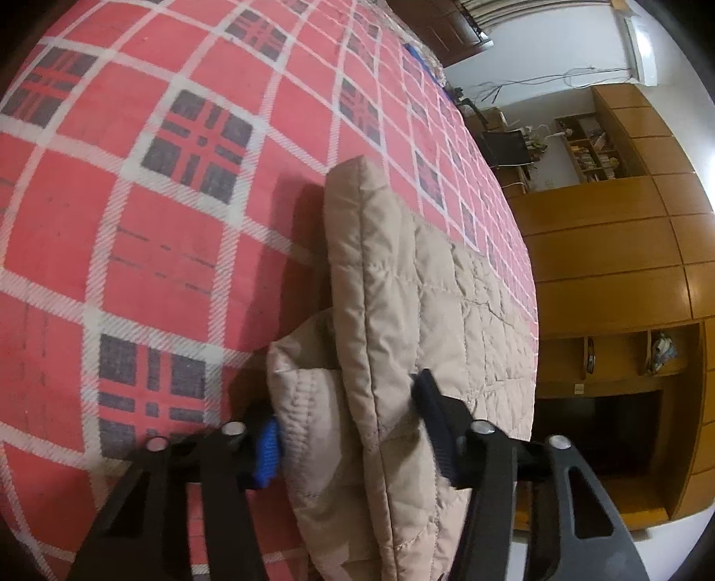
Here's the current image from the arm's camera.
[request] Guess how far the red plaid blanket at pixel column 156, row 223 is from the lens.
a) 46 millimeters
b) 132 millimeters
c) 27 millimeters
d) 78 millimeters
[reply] d
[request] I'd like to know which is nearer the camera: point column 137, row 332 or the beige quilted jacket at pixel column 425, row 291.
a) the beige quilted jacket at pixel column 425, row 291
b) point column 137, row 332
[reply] b
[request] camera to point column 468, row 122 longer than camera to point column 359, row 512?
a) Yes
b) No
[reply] a
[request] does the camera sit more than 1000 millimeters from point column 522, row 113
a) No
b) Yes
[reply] b
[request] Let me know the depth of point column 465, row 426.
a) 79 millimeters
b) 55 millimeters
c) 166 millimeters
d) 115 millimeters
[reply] a
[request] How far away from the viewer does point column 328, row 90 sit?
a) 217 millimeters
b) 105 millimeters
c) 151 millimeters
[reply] c
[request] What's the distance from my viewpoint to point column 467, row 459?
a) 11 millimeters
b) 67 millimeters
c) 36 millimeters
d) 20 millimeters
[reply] b
